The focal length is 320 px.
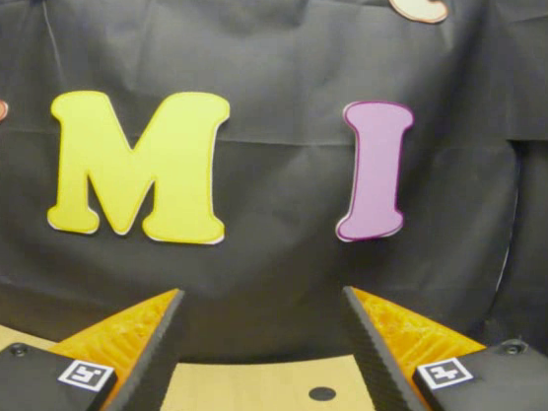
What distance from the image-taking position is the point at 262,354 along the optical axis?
770mm

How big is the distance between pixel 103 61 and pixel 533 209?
1.29 meters

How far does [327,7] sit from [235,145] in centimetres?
49.5

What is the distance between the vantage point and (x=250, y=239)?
69.5 cm

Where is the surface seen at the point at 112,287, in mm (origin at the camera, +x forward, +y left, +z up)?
(654, 370, -229)

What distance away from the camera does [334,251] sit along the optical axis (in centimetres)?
74.3

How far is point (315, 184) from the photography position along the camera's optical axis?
70.1 centimetres

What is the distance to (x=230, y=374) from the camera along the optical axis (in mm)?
669

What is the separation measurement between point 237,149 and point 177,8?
1.383ft

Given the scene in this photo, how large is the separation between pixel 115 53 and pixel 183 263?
0.56 meters

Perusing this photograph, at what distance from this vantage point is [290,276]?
2.398ft

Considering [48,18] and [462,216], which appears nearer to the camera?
[48,18]

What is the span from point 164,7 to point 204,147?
41.0cm

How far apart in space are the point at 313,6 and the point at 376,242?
27.98 inches

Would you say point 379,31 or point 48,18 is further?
point 379,31

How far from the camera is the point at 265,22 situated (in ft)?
2.09

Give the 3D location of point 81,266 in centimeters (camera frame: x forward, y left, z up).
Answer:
(63.2, 44.3, -17.8)

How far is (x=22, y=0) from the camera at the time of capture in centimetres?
47.9

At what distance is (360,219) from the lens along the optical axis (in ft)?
2.39

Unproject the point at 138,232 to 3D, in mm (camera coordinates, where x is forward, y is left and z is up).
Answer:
(649, 294, -73)
